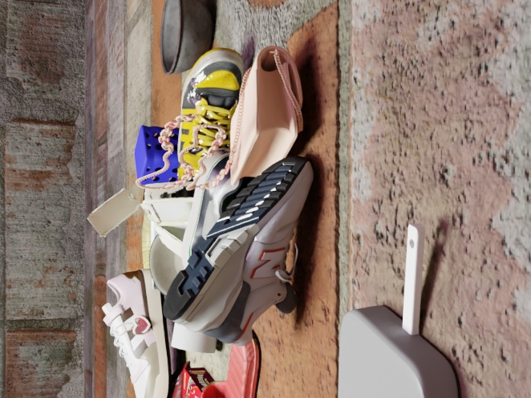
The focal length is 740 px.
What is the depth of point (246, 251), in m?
0.810
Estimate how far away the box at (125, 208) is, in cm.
111.7
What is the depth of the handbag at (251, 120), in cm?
86.5
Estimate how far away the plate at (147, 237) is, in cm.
152.6
